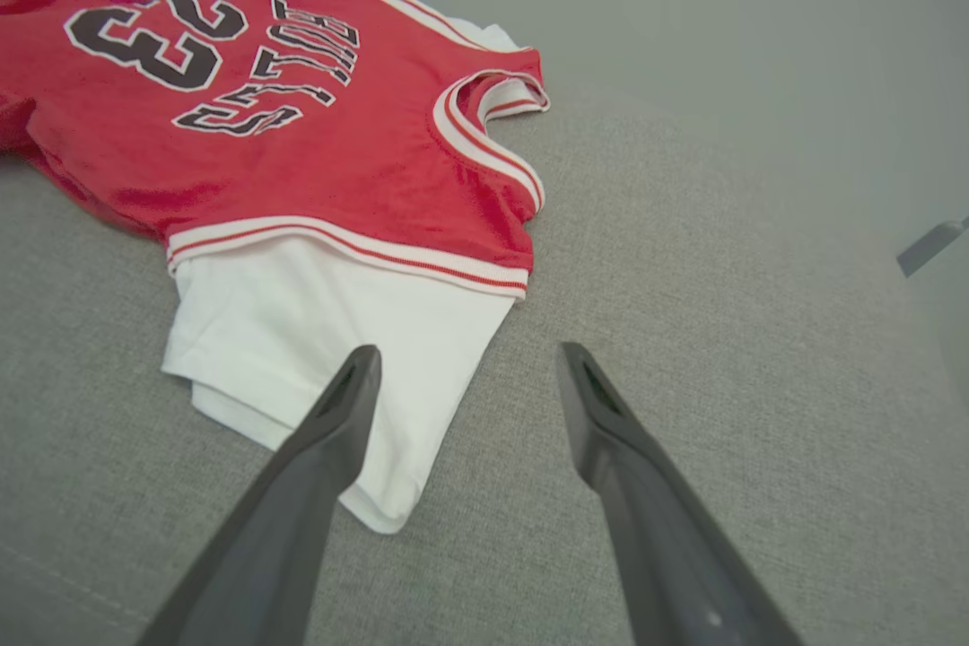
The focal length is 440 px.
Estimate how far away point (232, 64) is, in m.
0.276
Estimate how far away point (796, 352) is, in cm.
24.1
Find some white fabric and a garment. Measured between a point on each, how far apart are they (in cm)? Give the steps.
White fabric: pixel (285, 303), depth ≈ 18.4 cm
Garment: pixel (254, 126), depth ≈ 24.9 cm
Offset across the image ≈ 11.1 cm
Depth offset = 24.9 − 18.4 = 6.5 cm
Distance = √(offset across the image² + depth offset²) = √(11.1² + 6.5²) = 12.9 cm
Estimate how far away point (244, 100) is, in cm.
26.1
